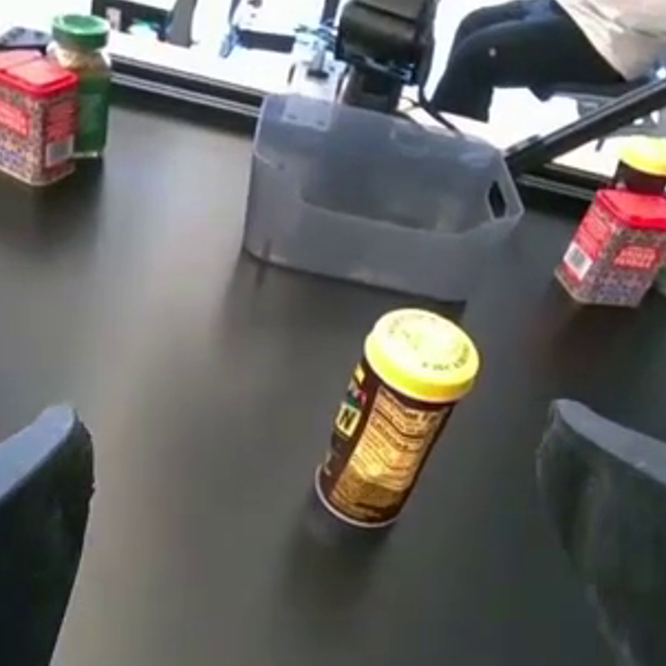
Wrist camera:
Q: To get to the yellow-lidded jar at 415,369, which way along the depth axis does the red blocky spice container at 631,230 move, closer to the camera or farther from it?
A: closer
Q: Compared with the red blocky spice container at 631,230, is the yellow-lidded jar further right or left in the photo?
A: left
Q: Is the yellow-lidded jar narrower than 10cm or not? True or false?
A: true
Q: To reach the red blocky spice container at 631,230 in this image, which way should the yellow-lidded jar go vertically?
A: up
